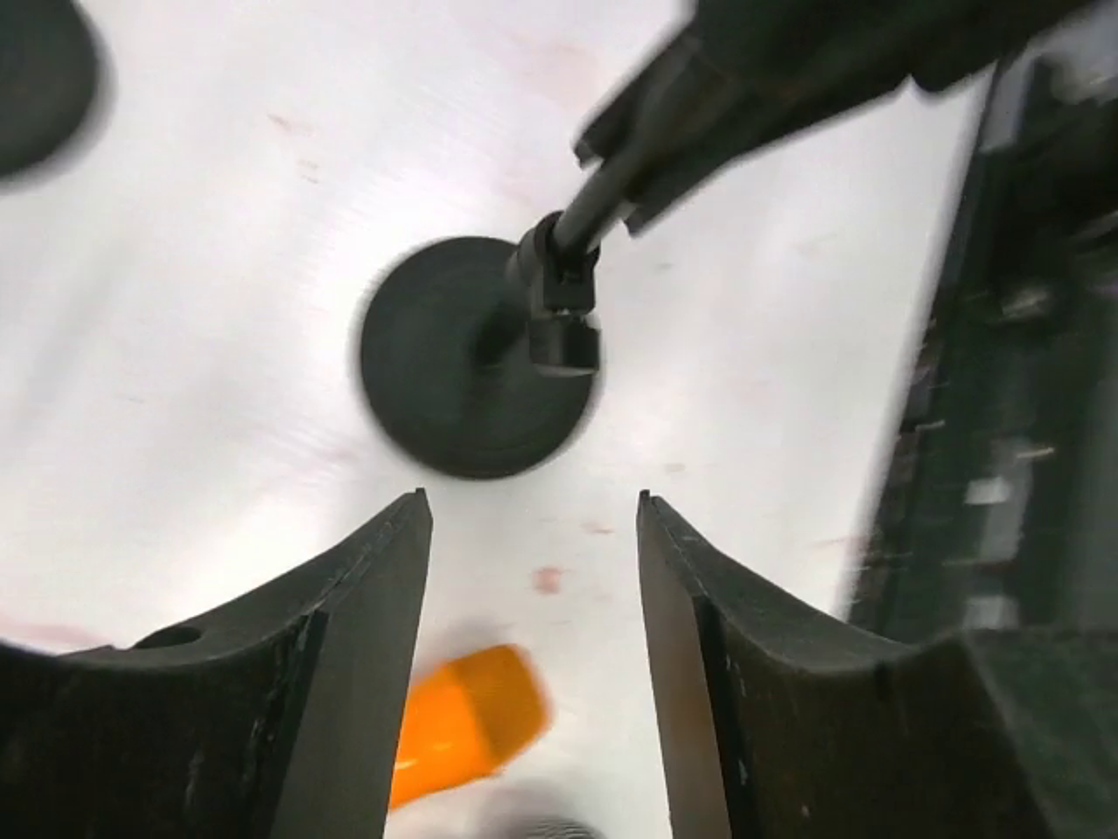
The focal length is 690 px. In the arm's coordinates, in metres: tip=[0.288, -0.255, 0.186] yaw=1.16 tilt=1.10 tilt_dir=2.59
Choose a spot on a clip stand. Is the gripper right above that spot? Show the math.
Clip stand: at (48, 53)
Where the gripper would land: (447, 544)
Offset right in the picture ≈ -0.172 m
Offset up in the picture ≈ 0.193 m
Picture right, in the arm's axes = (cos(yaw), sin(yaw)) = (cos(1.16), sin(1.16)) = (0.399, 0.917)
Picture up, in the arm's axes = (-sin(yaw), cos(yaw)) = (-0.917, 0.399)
Move = offset right × picture right + offset up × picture up = -0.172 × (0.399, 0.917) + 0.193 × (-0.917, 0.399) = (-0.246, -0.081) m
Goal = tip + move = (0.288, -0.255) + (-0.246, -0.081) = (0.042, -0.336) m
Distance to move = √((-0.246)² + (-0.081)²) = 0.259 m
Lined up (within 0.02 m)? 0.259 ≥ 0.02, so no
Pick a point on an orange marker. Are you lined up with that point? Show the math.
Orange marker: at (476, 712)
Where the gripper would land: (447, 544)
Offset right in the picture ≈ 0.008 m
Offset up in the picture ≈ -0.064 m
Picture right, in the arm's axes = (cos(yaw), sin(yaw)) = (cos(1.16), sin(1.16)) = (0.399, 0.917)
Picture up, in the arm's axes = (-sin(yaw), cos(yaw)) = (-0.917, 0.399)
Move = offset right × picture right + offset up × picture up = 0.008 × (0.399, 0.917) + (-0.064) × (-0.917, 0.399) = (0.062, -0.018) m
Goal = tip + move = (0.288, -0.255) + (0.062, -0.018) = (0.350, -0.273) m
Distance to move = √(0.062² + (-0.018)²) = 0.065 m
Lined up (within 0.02 m)? 0.065 ≥ 0.02, so no
